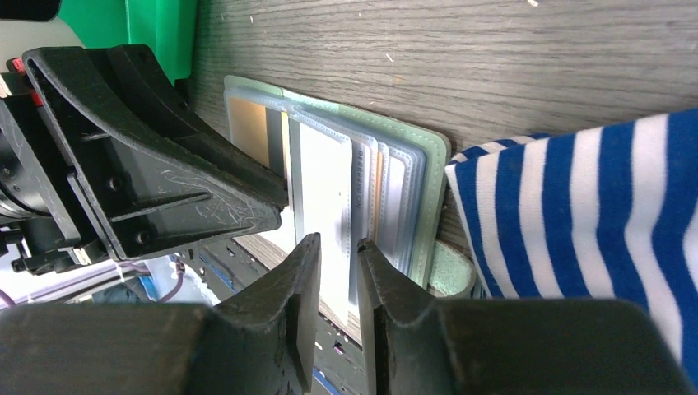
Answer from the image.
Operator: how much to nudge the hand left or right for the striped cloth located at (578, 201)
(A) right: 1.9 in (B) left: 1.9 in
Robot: A
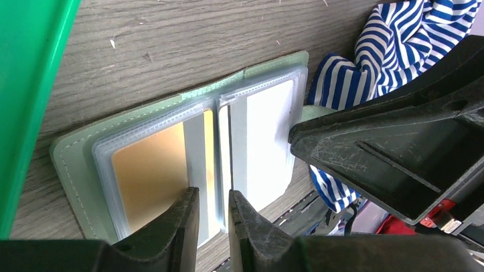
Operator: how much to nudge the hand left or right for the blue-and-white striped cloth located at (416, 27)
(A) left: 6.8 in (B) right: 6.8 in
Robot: B
